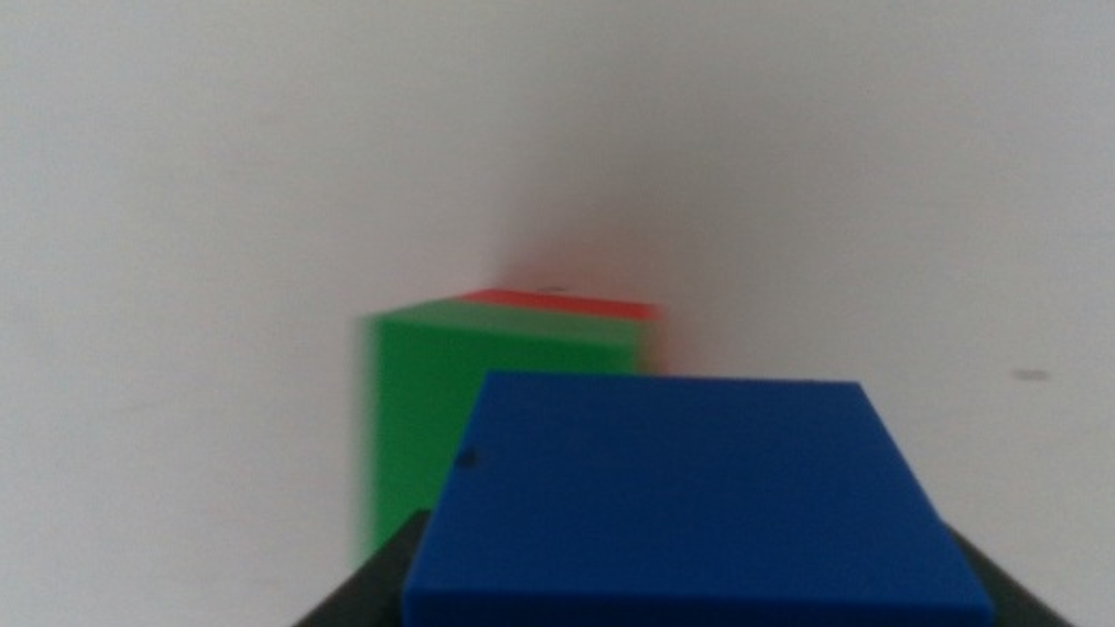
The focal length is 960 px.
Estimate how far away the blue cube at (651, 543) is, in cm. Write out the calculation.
Real size ≈ 5.7 cm
Opposite edges: (420, 543), (953, 543)
Size in pixels = 953 - 420 = 533 px
Depth = focal length * real size / size in pixels = 960 * 5.7 / 533 = 10.3 cm
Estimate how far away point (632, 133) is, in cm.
27.3
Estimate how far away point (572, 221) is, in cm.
27.6
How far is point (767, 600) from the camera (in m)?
0.09
